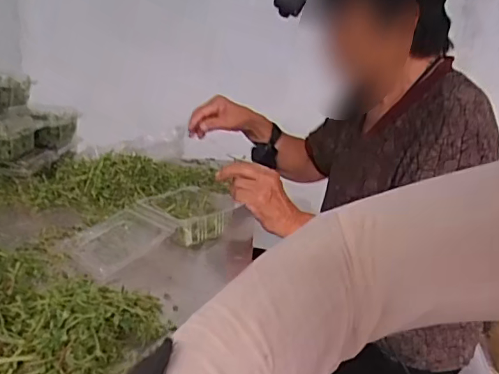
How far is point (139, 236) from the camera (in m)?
0.703
